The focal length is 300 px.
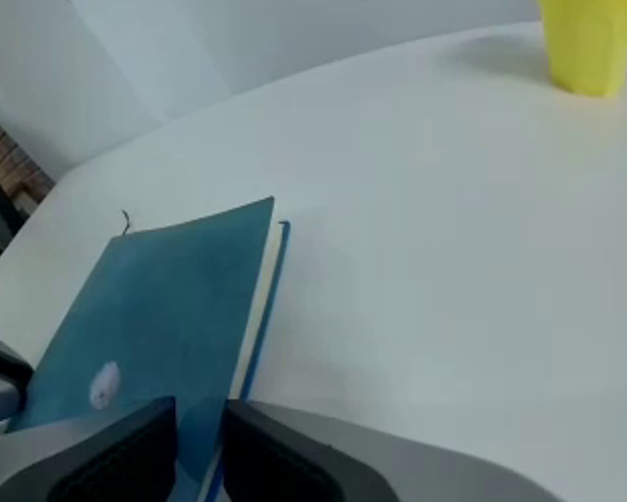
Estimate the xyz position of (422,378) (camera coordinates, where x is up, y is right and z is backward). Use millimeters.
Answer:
(-40, 37, -99)

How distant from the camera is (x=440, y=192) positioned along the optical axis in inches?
5.70

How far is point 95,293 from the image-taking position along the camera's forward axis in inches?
5.68

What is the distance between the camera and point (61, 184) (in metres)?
0.413

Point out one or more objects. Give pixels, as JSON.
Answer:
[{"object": "yellow cup", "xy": [585, 17]}]

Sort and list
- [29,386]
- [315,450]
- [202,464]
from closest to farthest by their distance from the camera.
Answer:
[315,450] → [202,464] → [29,386]

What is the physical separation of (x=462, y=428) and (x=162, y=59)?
449 millimetres

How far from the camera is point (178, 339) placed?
0.388 ft

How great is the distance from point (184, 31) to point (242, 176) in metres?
0.355

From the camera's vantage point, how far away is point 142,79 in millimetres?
312

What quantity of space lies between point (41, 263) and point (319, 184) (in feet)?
1.019

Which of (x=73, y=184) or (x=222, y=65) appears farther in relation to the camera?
(x=222, y=65)

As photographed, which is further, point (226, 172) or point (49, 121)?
point (49, 121)

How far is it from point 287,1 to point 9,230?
0.706 meters

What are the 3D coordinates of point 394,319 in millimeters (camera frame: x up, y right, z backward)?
(-24, 30, -115)

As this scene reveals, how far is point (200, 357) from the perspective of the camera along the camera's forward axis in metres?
0.113

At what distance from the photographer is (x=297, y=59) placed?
0.451 metres

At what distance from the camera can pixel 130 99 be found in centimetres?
32.9
